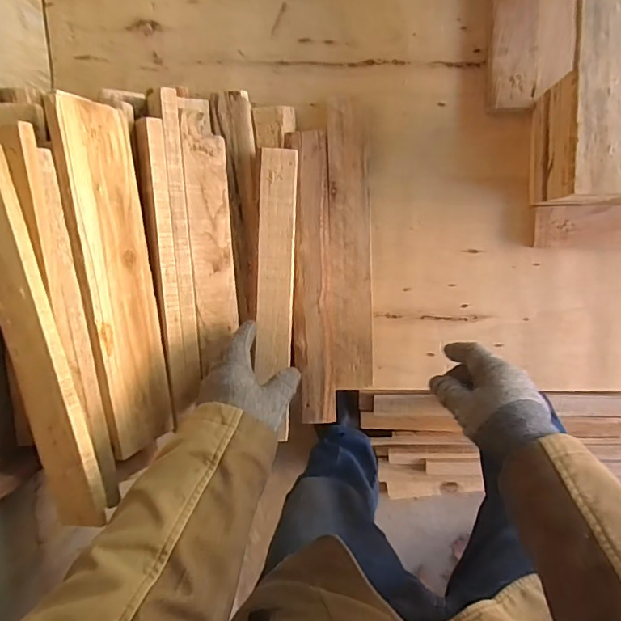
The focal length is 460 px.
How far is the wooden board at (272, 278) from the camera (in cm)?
55.7
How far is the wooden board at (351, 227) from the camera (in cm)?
56.6
